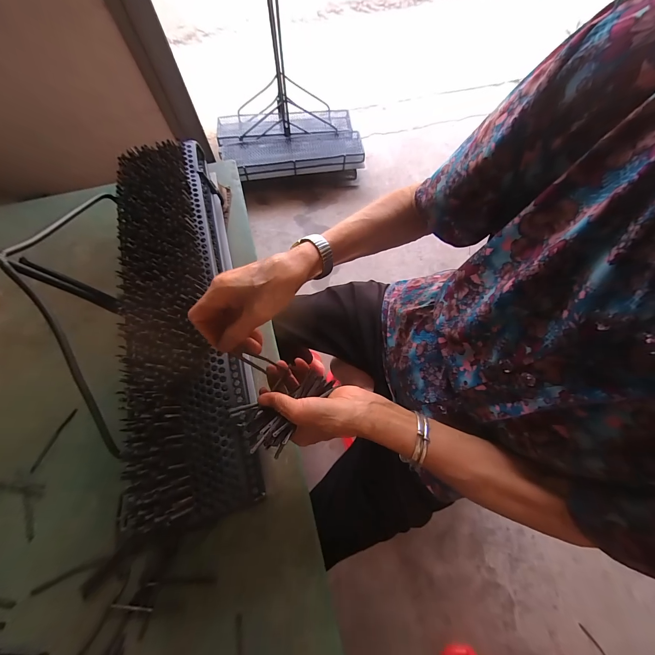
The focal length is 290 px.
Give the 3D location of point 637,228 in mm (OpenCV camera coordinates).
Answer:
(169, -54, 159)

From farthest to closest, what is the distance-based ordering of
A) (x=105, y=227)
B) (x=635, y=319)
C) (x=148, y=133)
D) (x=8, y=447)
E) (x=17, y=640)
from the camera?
(x=148, y=133) → (x=105, y=227) → (x=8, y=447) → (x=17, y=640) → (x=635, y=319)

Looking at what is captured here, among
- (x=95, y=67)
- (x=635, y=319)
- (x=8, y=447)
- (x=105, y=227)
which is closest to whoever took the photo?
(x=635, y=319)

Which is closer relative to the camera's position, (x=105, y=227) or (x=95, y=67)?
(x=105, y=227)

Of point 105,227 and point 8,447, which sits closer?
point 8,447

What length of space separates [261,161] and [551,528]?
1535mm

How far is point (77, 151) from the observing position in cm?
140.0

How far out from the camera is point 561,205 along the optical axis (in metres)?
0.208

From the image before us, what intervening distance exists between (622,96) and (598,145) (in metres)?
0.024

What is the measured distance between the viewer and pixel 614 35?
0.165 meters

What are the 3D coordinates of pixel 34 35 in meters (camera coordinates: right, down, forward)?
(-0.987, -0.983, 0.976)

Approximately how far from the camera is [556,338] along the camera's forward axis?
21.8 centimetres

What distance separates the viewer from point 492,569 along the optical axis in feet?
2.864

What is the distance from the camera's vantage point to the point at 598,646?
82.2 centimetres

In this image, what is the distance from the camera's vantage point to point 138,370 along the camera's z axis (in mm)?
369

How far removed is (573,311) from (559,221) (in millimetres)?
67

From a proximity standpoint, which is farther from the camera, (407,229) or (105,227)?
(105,227)

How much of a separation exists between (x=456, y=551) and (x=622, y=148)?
1069 millimetres

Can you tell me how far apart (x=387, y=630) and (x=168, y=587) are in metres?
0.736

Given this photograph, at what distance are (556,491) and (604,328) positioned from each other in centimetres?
20.6

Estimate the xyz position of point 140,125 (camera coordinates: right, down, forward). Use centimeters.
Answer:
(-86.1, -92.9, 133.5)

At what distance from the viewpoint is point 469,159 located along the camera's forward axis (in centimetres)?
27.8

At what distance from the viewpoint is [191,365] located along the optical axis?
1.215ft
